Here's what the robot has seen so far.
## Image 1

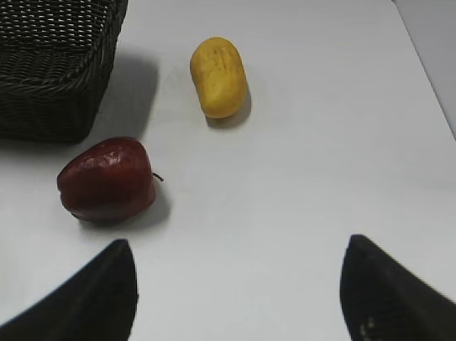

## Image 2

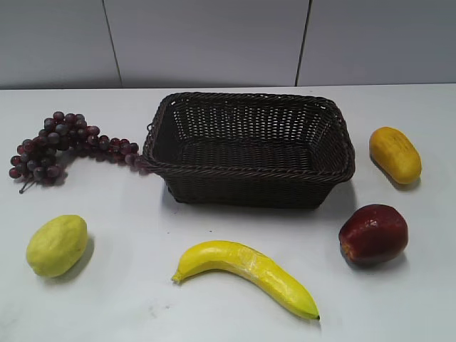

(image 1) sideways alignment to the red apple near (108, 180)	Left by 0.105 meters
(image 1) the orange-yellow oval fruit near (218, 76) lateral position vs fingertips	Left by 0.018 meters
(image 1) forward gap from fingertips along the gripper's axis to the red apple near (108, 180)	0.210 meters
